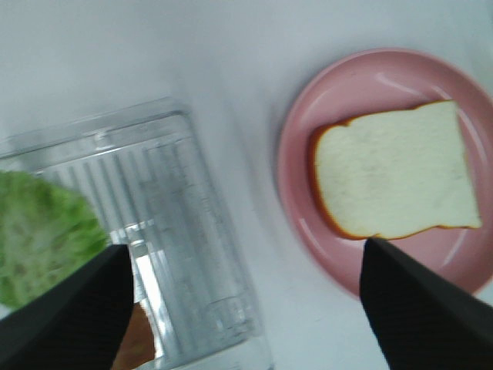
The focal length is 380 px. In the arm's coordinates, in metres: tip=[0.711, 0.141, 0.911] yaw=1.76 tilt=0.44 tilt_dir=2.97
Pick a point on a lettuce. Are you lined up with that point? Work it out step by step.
Lettuce: at (51, 233)
Going straight down, the gripper lands at: (202, 218)
Offset right in the picture ≈ -0.106 m
Offset up in the picture ≈ -0.010 m
Picture right, in the arm's axes = (cos(yaw), sin(yaw)) = (cos(1.76), sin(1.76)) = (-0.188, 0.982)
Picture up, in the arm's axes = (-sin(yaw), cos(yaw)) = (-0.982, -0.188)
Move = offset right * picture right + offset up * picture up = -0.106 * (-0.188, 0.982) + (-0.010) * (-0.982, -0.188) = (0.030, -0.102) m
New position = tip + move = (0.711, 0.141) + (0.030, -0.102) = (0.741, 0.039) m
Length of the move = sqrt(0.030^2 + (-0.102)^2) = 0.106 m
Lined up (within 0.02 m)? 0.106 >= 0.02, so no
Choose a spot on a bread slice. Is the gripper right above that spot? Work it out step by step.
Bread slice: at (389, 175)
Going straight down, the gripper lands at: (202, 218)
Offset right in the picture ≈ 0.143 m
Offset up in the picture ≈ 0.037 m
Picture right, in the arm's axes = (cos(yaw), sin(yaw)) = (cos(1.76), sin(1.76)) = (-0.188, 0.982)
Picture up, in the arm's axes = (-sin(yaw), cos(yaw)) = (-0.982, -0.188)
Move = offset right * picture right + offset up * picture up = 0.143 * (-0.188, 0.982) + 0.037 * (-0.982, -0.188) = (-0.063, 0.133) m
New position = tip + move = (0.711, 0.141) + (-0.063, 0.133) = (0.648, 0.274) m
Length of the move = sqrt((-0.063)^2 + 0.133^2) = 0.147 m
Lined up (within 0.02 m)? 0.147 >= 0.02, so no
